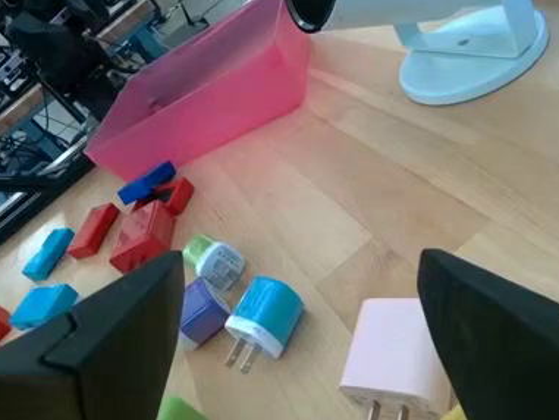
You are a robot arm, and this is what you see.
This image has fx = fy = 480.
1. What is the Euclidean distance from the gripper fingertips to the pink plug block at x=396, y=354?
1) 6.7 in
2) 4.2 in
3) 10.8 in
2
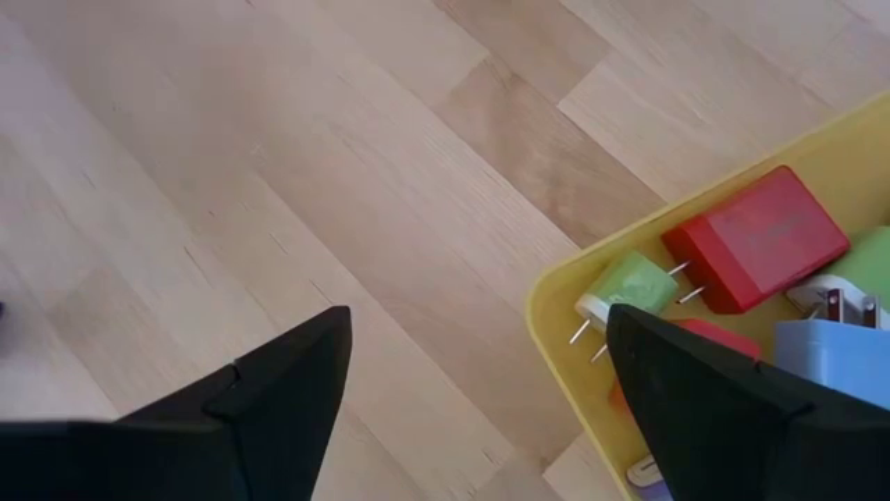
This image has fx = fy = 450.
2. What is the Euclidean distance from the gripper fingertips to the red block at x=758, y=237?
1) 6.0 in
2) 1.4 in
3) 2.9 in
1
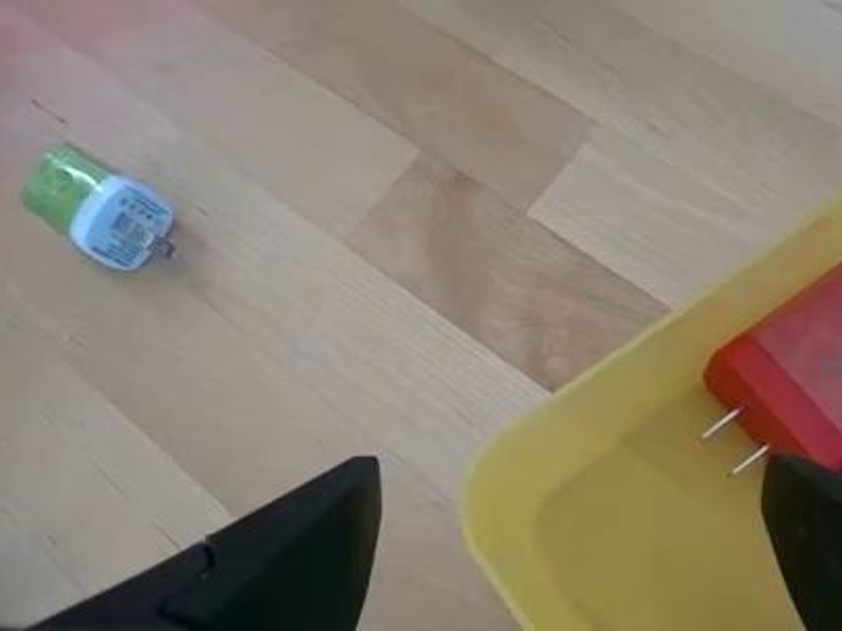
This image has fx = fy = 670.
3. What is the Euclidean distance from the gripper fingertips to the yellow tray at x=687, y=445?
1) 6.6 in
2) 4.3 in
2
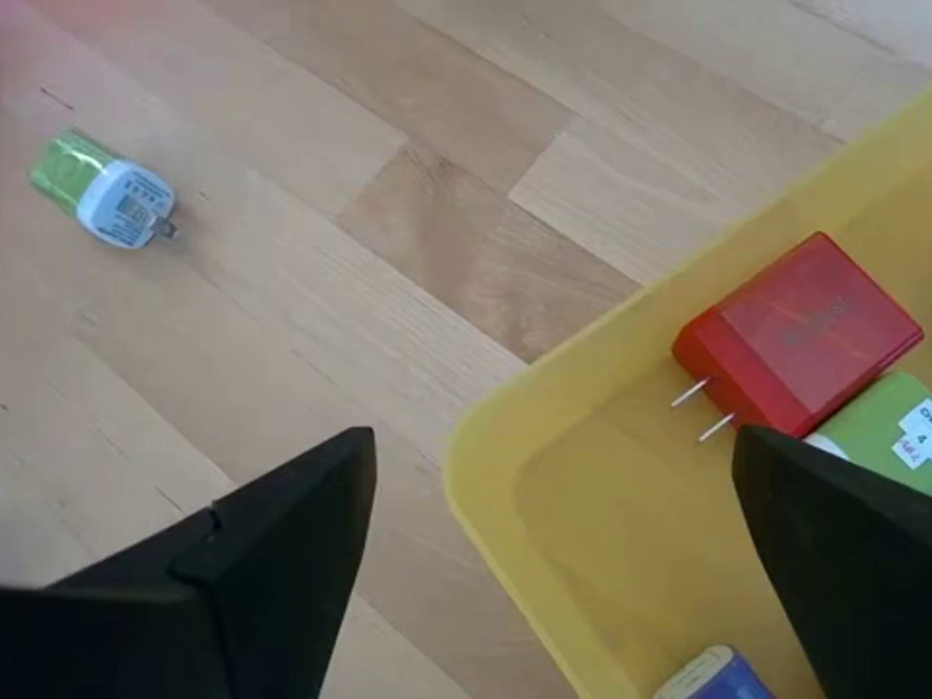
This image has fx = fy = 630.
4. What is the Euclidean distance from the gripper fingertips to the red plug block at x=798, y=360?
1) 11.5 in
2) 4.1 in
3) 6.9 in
2
